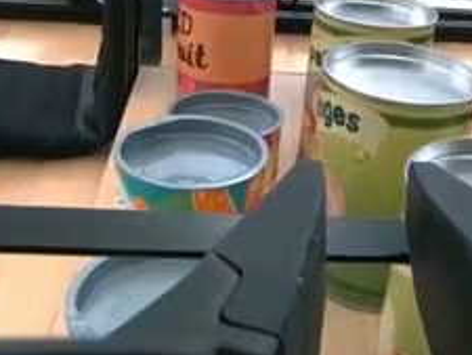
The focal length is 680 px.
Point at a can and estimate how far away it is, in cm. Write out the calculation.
Location: (225, 1)
Endpoints: (176, 32), (273, 35)
Apparent size = √((273 − 176)² + (35 − 32)²) = 97 px
Real size ≈ 6.0 cm
Distance from the camera = focal length × real size ÷ apparent size = 680 × 6.0 ÷ 97 = 42.1 cm
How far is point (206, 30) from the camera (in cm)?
41.3
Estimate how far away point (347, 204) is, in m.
0.279
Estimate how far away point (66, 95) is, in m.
0.515
